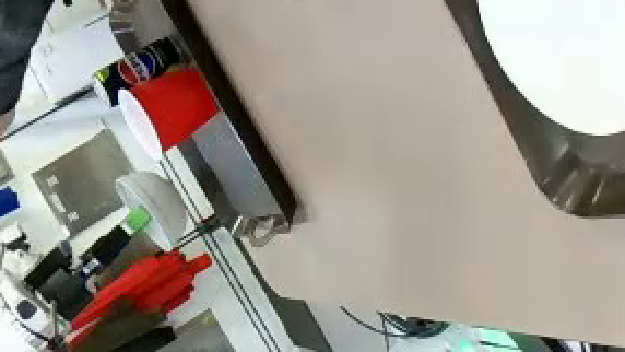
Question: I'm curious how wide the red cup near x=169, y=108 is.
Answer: 3.3in

